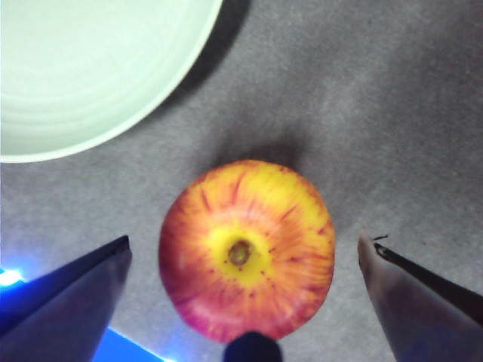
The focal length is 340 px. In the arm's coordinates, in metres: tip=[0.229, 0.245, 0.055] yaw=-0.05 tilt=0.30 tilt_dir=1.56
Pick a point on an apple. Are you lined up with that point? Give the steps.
Apple: at (247, 240)
Going straight down, the gripper lands at: (247, 245)
Gap right in the picture ≈ 0.000 m
Gap up in the picture ≈ 0.006 m
Picture right, in the arm's axes = (cos(yaw), sin(yaw)) = (cos(-0.05), sin(-0.05)) = (0.999, -0.050)
Picture up, in the arm's axes = (-sin(yaw), cos(yaw)) = (0.050, 0.999)
Move = gap right * picture right + gap up * picture up = 0.000 * (0.999, -0.050) + 0.006 * (0.050, 0.999) = (0.000, 0.006) m
Goal = tip + move = (0.229, 0.245) + (0.000, 0.006) = (0.229, 0.251) m
Distance to move = sqrt(0.000^2 + 0.006^2) = 0.006 m
Lined up (within 0.02 m)? 0.006 < 0.02, so yes
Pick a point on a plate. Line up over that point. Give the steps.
Plate: at (89, 65)
Going straight down, the gripper lands at: (247, 245)
Gap right in the picture ≈ -0.080 m
Gap up in the picture ≈ 0.079 m
Picture right, in the arm's axes = (cos(yaw), sin(yaw)) = (cos(-0.05), sin(-0.05)) = (0.999, -0.050)
Picture up, in the arm's axes = (-sin(yaw), cos(yaw)) = (0.050, 0.999)
Move = gap right * picture right + gap up * picture up = -0.080 * (0.999, -0.050) + 0.079 * (0.050, 0.999) = (-0.076, 0.083) m
Goal = tip + move = (0.229, 0.245) + (-0.076, 0.083) = (0.153, 0.328) m
Distance to move = sqrt((-0.076)^2 + 0.083^2) = 0.113 m
Lined up already (within 0.02 m)? 0.113 >= 0.02, so no
